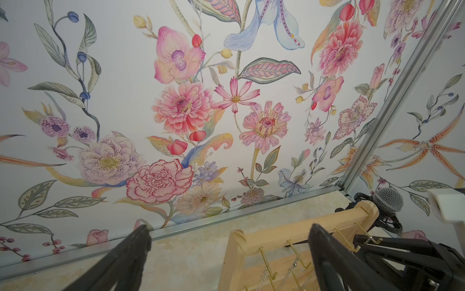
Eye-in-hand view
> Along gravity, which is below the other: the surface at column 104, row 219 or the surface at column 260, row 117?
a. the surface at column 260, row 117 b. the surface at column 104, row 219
b. the surface at column 104, row 219
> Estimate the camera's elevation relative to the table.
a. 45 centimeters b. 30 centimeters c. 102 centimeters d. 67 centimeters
a. 45 centimeters
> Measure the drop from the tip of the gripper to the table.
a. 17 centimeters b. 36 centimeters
b. 36 centimeters
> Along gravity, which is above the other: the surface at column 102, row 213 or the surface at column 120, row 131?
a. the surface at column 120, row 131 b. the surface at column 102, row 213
a. the surface at column 120, row 131
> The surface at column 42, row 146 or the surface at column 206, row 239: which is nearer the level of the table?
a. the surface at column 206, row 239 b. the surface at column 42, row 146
a. the surface at column 206, row 239
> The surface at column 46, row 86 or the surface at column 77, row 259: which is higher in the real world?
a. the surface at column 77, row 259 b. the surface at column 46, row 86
b. the surface at column 46, row 86
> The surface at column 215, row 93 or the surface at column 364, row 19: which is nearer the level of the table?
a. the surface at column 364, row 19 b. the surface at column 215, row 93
b. the surface at column 215, row 93
